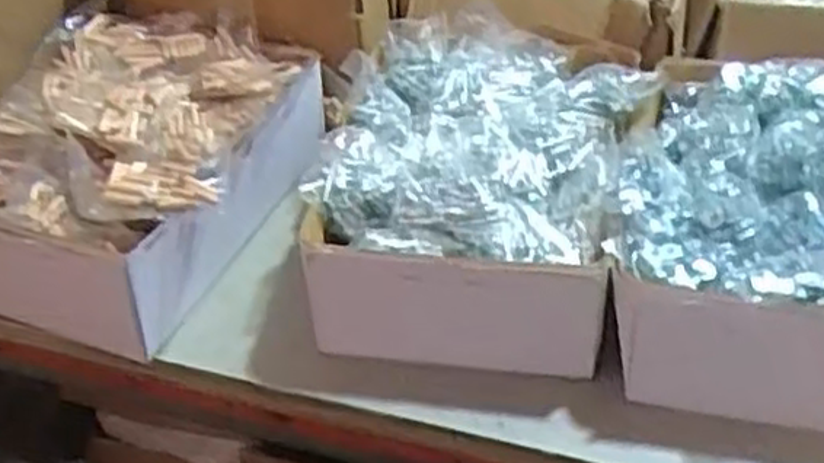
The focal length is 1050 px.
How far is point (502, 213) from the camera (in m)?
0.77
